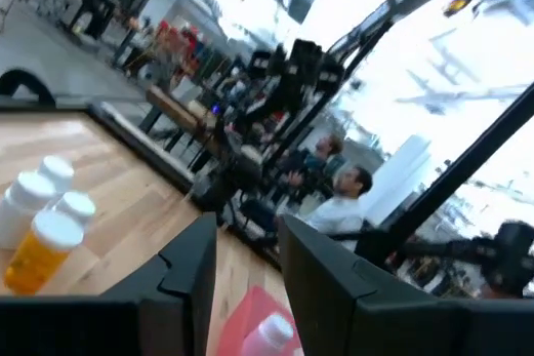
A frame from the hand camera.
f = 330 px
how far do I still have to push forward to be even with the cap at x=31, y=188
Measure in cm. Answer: Close to 18.9 centimeters.
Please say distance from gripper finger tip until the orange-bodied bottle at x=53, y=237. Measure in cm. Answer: Approximately 23.6 centimeters.
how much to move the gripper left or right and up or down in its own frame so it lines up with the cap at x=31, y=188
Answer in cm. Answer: Move 19.0 centimeters to the left and 6.3 centimeters down.
